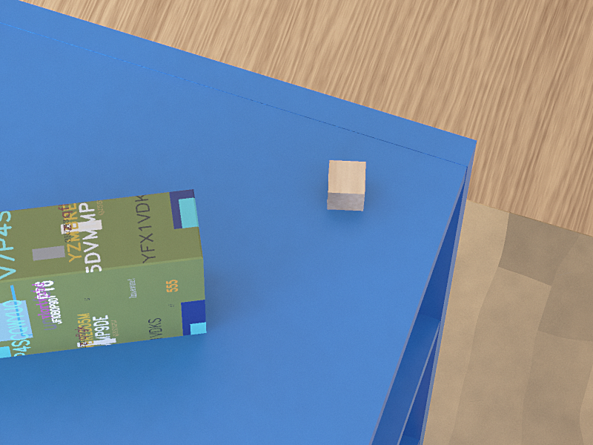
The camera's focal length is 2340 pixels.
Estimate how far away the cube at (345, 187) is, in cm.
121.9
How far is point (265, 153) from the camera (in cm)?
123.4
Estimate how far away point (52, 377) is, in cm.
117.4
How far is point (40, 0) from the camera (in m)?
2.71
